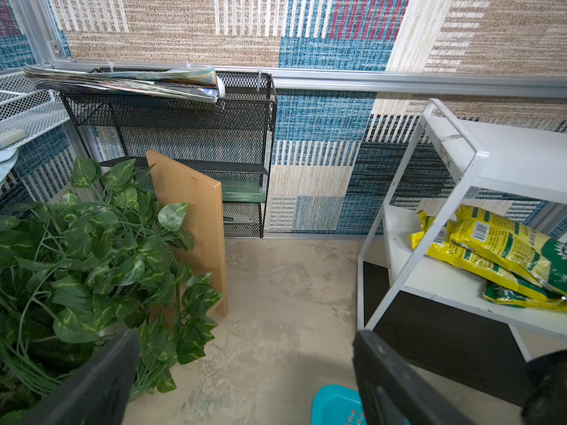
Tell the distance of the fingers tips to the bag at column 501, row 235. Reply in plain English.
Answer:
The gap is 17.3 inches.
